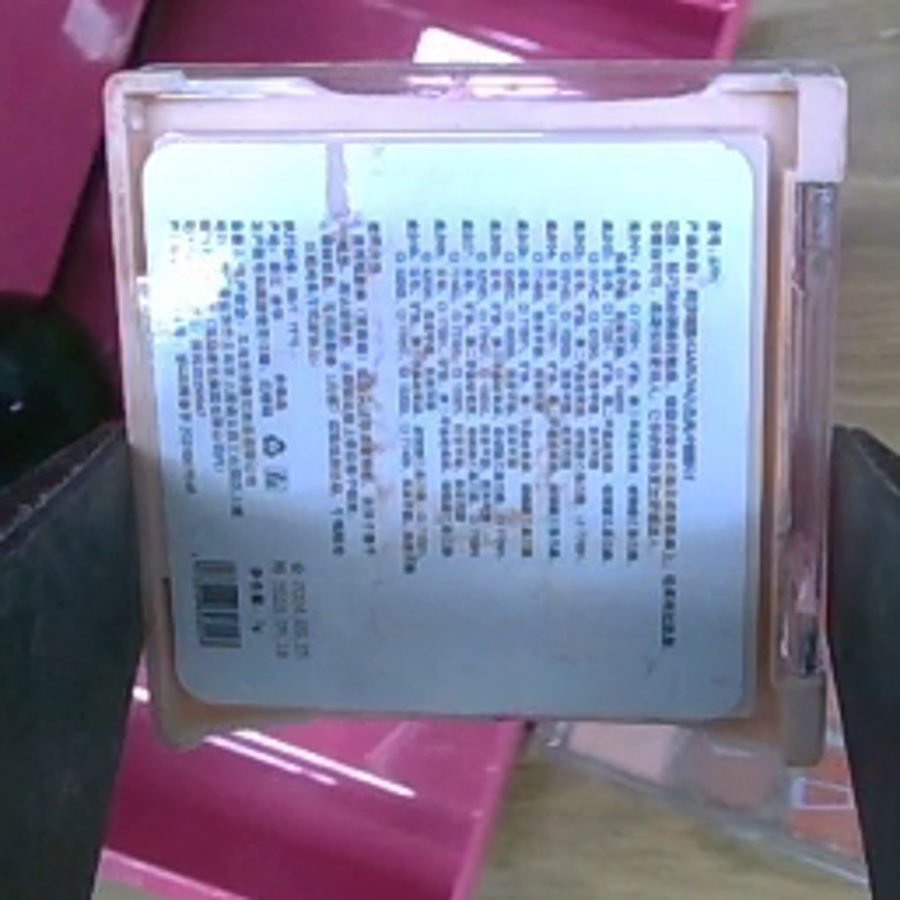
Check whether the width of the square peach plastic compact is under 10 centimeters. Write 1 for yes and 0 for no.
1
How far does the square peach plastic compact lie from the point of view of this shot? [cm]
13.4 centimeters
